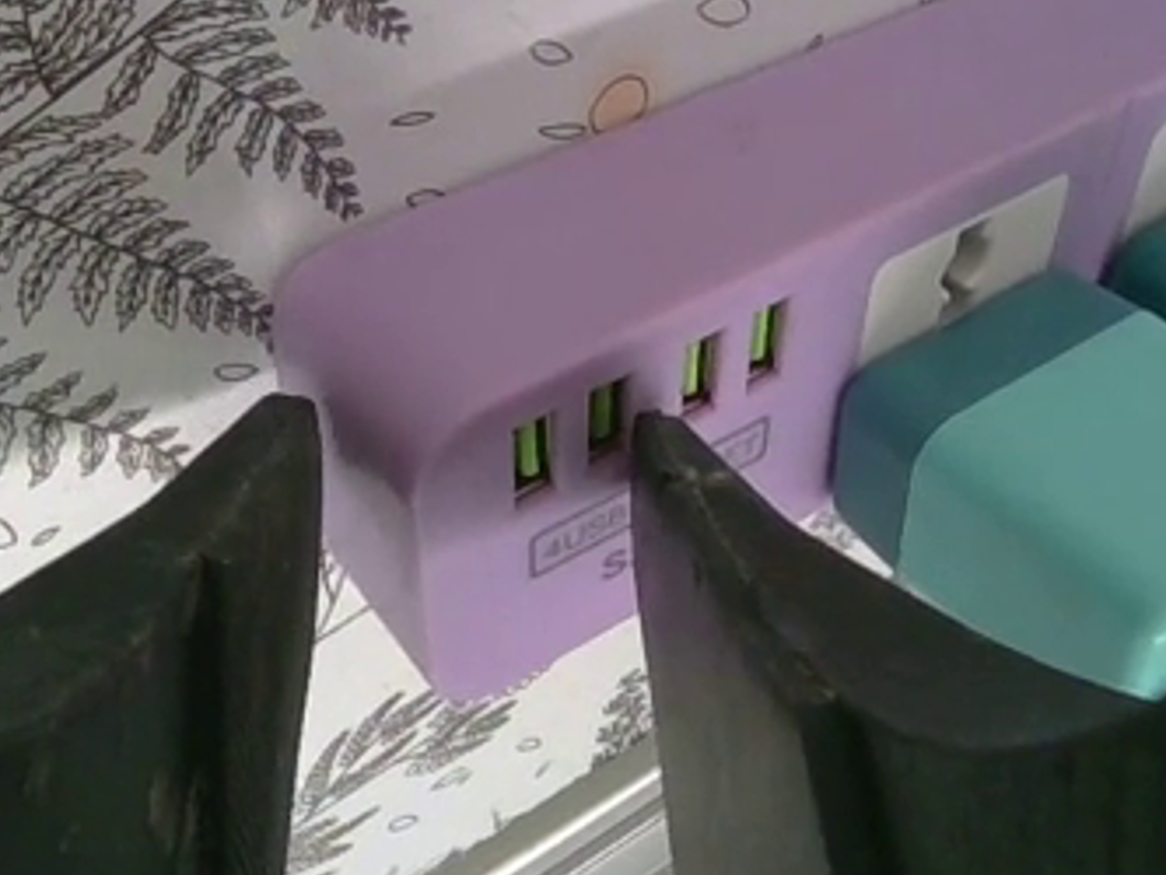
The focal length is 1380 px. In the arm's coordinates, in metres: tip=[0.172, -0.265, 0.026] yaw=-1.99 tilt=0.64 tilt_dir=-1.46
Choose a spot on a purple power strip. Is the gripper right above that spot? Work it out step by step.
Purple power strip: at (467, 316)
Going straight down, the gripper lands at: (471, 431)
Gap right in the image ~ -0.001 m
Gap up in the image ~ 0.016 m
Image right, in the arm's axes = (cos(yaw), sin(yaw)) = (cos(-1.99), sin(-1.99)) = (-0.407, -0.913)
Image up, in the arm's axes = (-sin(yaw), cos(yaw)) = (0.913, -0.407)
Move = gap right * image right + gap up * image up = -0.001 * (-0.407, -0.913) + 0.016 * (0.913, -0.407) = (0.015, -0.006) m
Goal = tip + move = (0.172, -0.265) + (0.015, -0.006) = (0.187, -0.271) m
Distance to move = sqrt(0.015**2 + (-0.006)**2) = 0.016 m
Lined up (within 0.02 m)? 0.016 < 0.02, so yes
